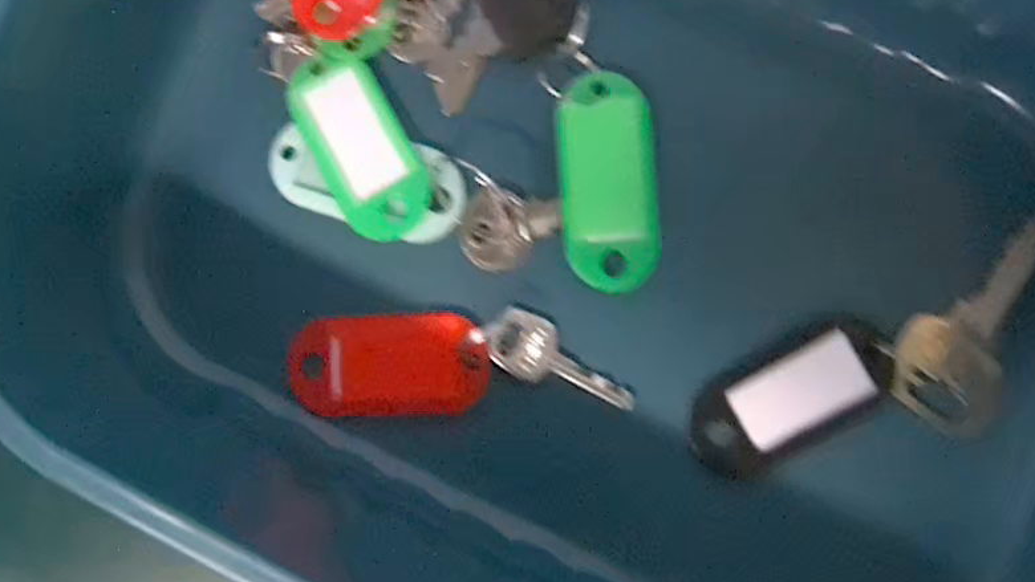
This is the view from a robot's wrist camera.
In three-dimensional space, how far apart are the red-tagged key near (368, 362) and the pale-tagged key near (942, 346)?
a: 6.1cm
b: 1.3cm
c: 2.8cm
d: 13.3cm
d
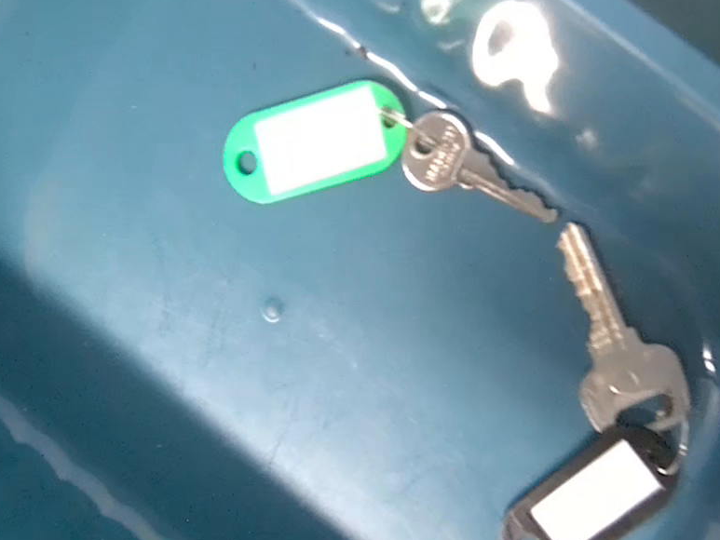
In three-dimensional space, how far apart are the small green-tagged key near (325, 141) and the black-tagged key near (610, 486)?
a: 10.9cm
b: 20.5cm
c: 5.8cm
a
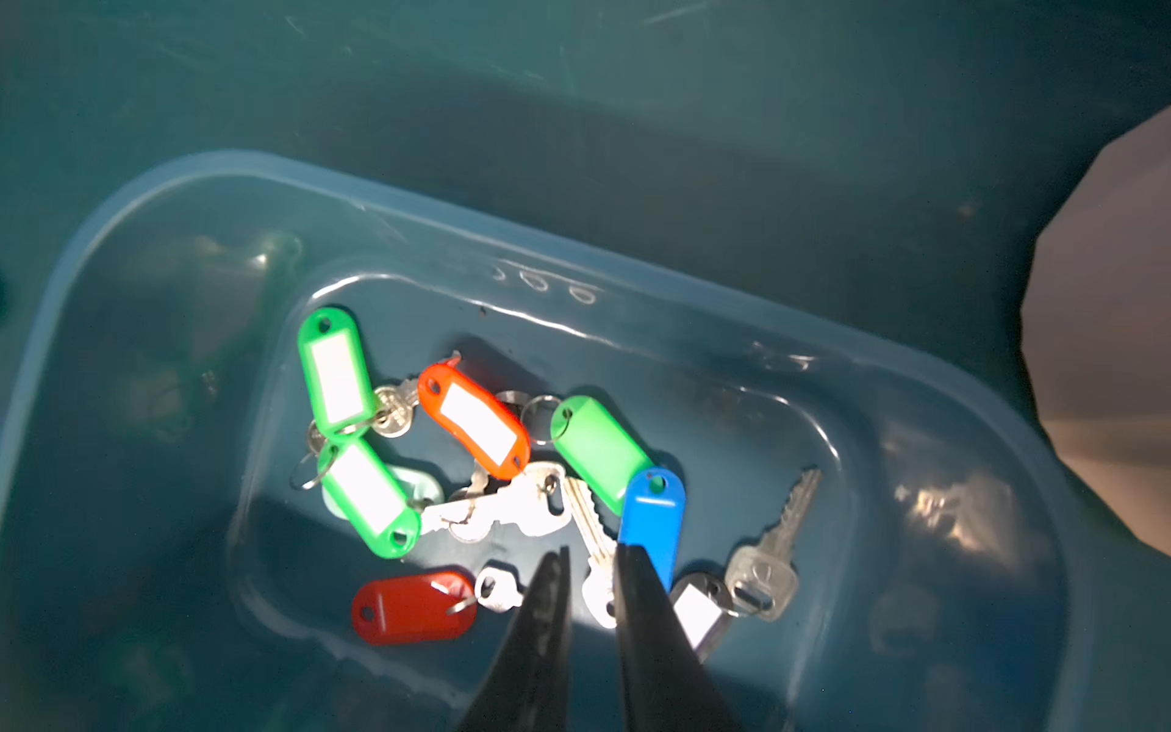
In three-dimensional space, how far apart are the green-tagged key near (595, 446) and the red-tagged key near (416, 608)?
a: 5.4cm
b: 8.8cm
b
